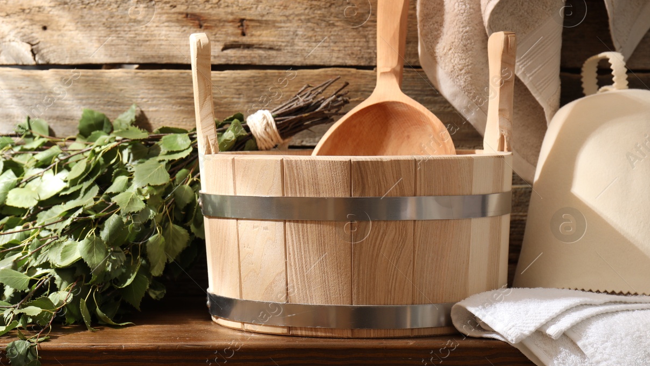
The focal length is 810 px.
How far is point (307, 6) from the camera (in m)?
0.890
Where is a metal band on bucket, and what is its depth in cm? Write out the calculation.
Position in the image: (355, 207)
Edge pixels: (203, 207), (511, 207)
Span in the image = 511 − 203 = 308 px
Actual span ≈ 24.6 cm
Distance = focal length × actual span ÷ span in the image = 810 × 24.6 ÷ 308 = 64.7 cm
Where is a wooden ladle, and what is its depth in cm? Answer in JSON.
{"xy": [387, 99], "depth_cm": 78.7}
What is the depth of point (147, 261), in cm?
74.5
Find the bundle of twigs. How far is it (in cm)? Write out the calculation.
Position in the image: (309, 108)
Edge pixels: (249, 133), (348, 84)
Span in the image = √((348 − 249)² + (133 − 84)²) = 110 px
Actual span ≈ 11.3 cm
Distance = focal length × actual span ÷ span in the image = 810 × 11.3 ÷ 110 = 83.2 cm
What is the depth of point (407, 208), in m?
0.640
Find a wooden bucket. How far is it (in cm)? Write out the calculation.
Position in the image: (347, 235)
Edge pixels: (205, 225), (507, 245)
Span in the image = √((507 − 205)² + (245 − 225)²) = 303 px
Actual span ≈ 24.4 cm
Distance = focal length × actual span ÷ span in the image = 810 × 24.4 ÷ 303 = 65.2 cm
